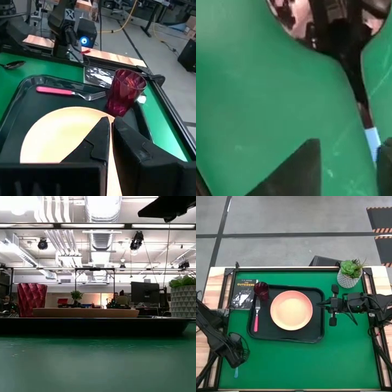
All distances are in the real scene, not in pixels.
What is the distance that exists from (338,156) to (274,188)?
4.98 inches

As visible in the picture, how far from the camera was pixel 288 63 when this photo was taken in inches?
6.37

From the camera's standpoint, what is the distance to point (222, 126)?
18.1 centimetres

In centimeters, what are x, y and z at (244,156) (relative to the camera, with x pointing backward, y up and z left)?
(-19.3, -3.4, 2.8)

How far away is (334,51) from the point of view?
15.2 cm

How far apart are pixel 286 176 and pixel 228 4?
0.10 metres

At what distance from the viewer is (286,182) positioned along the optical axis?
74 mm

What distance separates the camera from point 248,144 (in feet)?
0.62

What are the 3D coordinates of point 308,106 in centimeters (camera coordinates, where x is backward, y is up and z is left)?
(-17.5, -0.5, -0.8)

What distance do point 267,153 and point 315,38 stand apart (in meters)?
0.08

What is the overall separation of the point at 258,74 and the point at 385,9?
0.220 ft

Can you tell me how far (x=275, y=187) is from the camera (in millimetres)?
71

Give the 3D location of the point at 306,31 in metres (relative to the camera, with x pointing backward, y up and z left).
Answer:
(-0.146, 0.030, -0.006)

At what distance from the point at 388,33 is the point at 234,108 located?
87 mm

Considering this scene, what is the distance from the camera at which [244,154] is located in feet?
0.63

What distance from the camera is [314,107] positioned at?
176 mm

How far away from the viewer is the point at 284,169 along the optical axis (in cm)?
8.1

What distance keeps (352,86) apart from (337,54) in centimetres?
2.1
